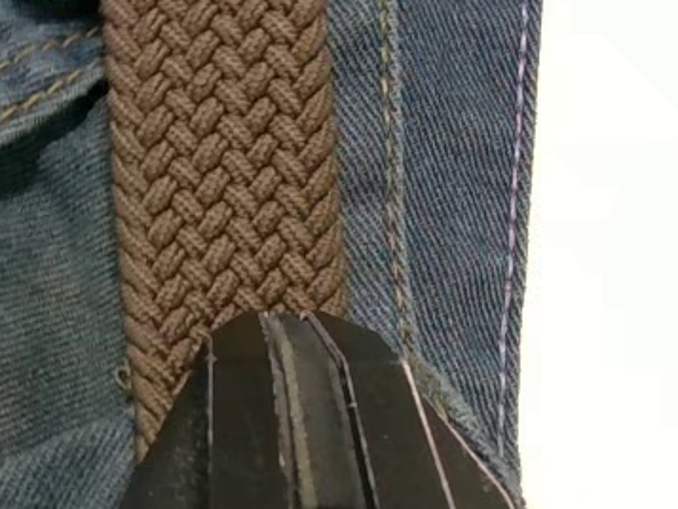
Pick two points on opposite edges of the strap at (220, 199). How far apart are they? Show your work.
Real span ≈ 2.9 cm
Endpoints: (117, 206), (338, 193)
Span in pixels = sqrt((338 - 117)^2 + (206 - 193)^2) = 221 px
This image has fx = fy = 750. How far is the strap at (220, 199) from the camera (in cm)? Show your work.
Distance from the camera = focal length * real span / span in pixels = 750 * 2.9 / 221 = 9.8 cm
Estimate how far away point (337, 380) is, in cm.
7.3
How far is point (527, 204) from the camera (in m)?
0.109
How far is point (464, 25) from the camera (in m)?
0.109
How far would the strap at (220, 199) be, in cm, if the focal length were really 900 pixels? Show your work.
Distance from the camera = focal length * real span / span in pixels = 900 * 2.9 / 221 = 11.8 cm
